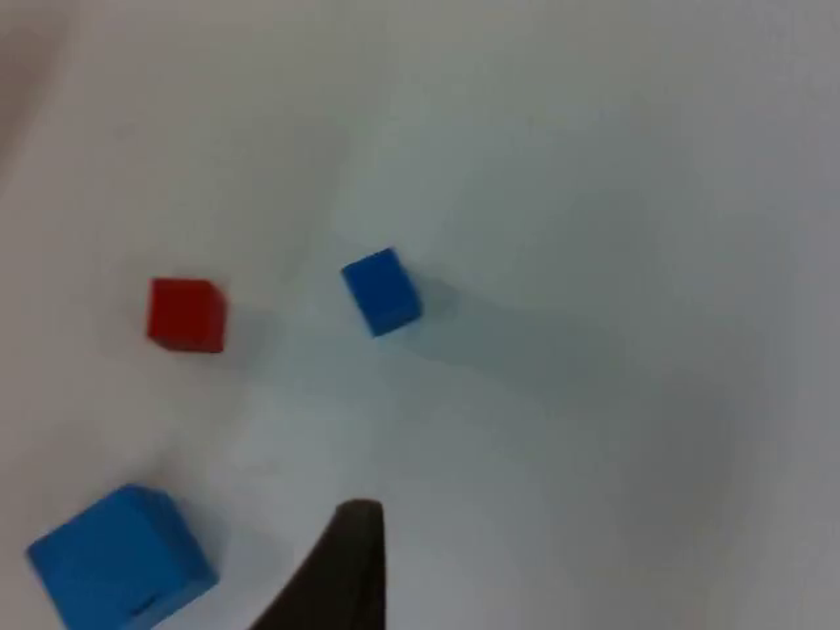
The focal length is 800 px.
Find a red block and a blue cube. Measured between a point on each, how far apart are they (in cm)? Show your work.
Red block: at (188, 309), depth ~ 37.8 cm
Blue cube: at (381, 285), depth ~ 38.1 cm
Offset across the image ~ 9.1 cm
Depth offset = 38.1 - 37.8 = 0.3 cm
Straight-line distance = sqrt(offset across the image**2 + depth offset**2) = sqrt(9.1**2 + 0.3**2) = 9.1 cm
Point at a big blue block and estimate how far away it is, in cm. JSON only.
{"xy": [124, 565], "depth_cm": 32.1}
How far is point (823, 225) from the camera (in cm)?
41.5
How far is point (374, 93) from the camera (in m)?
0.446
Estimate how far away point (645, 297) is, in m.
0.404
